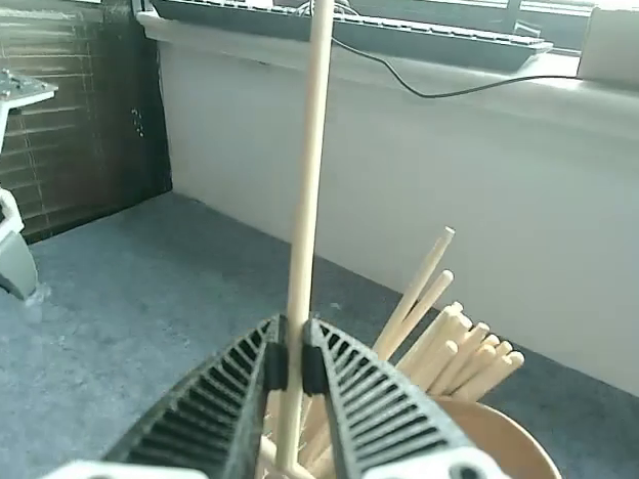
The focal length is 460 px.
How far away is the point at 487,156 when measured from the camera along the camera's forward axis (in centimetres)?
44.1

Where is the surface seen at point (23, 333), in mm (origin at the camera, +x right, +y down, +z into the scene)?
(-309, 98, 490)

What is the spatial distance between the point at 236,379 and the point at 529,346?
1.485 feet

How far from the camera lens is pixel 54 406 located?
1.340 feet

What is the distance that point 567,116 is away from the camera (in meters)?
0.378

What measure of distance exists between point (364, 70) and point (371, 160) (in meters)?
0.098

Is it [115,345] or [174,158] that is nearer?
[115,345]

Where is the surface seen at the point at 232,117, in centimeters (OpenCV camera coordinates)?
(-12.1, -17.1, 64.9)

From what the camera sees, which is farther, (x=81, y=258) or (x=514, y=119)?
(x=81, y=258)

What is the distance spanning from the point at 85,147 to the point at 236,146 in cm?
22.7

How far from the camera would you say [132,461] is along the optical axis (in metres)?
0.080

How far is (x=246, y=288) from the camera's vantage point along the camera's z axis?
56.1 centimetres

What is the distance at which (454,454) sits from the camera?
0.256 feet

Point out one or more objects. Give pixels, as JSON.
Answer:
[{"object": "paper cup", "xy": [505, 442]}]

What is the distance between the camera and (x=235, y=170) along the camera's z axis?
2.246 ft

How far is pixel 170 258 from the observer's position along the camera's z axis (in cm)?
61.9

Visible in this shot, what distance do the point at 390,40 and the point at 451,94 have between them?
9.4 centimetres

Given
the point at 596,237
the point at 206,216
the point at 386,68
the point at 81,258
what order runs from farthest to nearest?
the point at 206,216 > the point at 81,258 > the point at 386,68 > the point at 596,237
